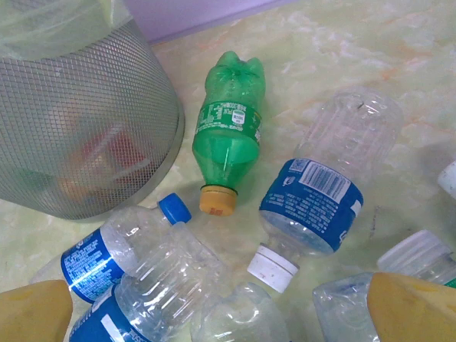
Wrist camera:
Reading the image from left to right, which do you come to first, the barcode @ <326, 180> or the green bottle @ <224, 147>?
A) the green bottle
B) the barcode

A

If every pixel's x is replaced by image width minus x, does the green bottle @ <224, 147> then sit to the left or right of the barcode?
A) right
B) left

A

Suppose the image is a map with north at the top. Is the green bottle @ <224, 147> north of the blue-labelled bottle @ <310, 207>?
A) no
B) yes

B

